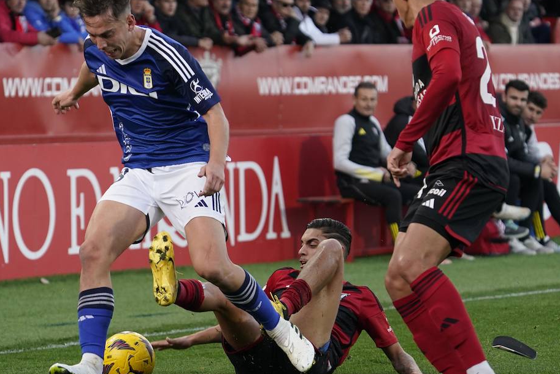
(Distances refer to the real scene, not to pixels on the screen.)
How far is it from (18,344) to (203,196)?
14.2ft

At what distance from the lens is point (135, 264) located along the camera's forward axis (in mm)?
25126

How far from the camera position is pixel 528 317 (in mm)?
17780

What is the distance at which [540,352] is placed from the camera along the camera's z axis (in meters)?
14.6

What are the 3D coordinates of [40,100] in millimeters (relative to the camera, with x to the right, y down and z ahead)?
(-2236, -806, 24139)

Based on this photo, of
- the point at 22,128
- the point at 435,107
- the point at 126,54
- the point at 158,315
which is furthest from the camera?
the point at 22,128

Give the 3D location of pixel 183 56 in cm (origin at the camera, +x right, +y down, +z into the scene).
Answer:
(-46, -63, 1247)

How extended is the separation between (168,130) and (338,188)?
14.6 m

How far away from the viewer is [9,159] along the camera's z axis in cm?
2317

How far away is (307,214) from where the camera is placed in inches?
1082

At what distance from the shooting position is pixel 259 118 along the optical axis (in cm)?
2737

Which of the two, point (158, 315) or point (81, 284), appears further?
point (158, 315)

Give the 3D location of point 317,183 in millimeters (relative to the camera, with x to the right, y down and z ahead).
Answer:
(399, -33, 27634)

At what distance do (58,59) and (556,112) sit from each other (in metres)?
10.1

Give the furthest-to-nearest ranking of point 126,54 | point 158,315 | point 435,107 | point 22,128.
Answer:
1. point 22,128
2. point 158,315
3. point 126,54
4. point 435,107

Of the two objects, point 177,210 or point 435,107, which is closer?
point 435,107

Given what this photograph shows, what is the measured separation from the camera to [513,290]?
2136cm

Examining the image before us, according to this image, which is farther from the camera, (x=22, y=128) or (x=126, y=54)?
(x=22, y=128)

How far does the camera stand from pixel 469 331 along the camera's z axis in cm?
1068

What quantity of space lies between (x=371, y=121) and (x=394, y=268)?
16215 millimetres

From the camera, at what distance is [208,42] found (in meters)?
26.1

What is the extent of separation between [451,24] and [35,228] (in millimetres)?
13089

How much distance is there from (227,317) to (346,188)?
48.3 ft
